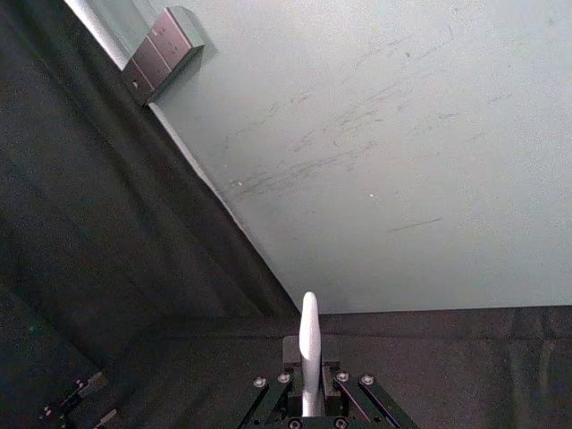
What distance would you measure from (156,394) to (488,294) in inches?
26.04

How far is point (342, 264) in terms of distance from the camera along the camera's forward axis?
0.881 m

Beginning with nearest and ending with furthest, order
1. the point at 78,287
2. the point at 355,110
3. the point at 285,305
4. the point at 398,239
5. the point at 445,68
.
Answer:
1. the point at 445,68
2. the point at 355,110
3. the point at 398,239
4. the point at 78,287
5. the point at 285,305

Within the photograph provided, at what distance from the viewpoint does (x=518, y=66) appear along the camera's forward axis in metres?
0.489

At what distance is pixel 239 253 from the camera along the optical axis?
3.224 feet

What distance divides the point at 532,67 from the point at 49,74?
3.142 ft

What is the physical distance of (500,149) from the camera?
0.558 m

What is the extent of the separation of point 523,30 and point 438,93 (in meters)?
0.129

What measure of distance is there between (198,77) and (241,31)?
16.4 centimetres

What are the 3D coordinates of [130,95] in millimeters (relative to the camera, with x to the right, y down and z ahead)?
(-389, -301, 876)

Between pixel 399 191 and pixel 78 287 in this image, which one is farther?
pixel 78 287

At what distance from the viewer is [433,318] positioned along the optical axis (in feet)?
1.240

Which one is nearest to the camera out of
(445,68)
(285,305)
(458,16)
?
(458,16)

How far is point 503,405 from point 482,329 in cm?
7.3

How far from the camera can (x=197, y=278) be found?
3.195ft

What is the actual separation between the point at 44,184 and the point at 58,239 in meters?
0.130

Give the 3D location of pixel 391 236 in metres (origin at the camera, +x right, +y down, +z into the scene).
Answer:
(0.229, 0.046, 0.757)

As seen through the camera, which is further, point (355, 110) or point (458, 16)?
point (355, 110)

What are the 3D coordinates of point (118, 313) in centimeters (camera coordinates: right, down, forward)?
(-42.4, 24.9, 88.8)

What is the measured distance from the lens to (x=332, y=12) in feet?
1.874

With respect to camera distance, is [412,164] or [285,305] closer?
[412,164]

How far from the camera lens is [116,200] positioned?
883mm

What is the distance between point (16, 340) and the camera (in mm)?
756
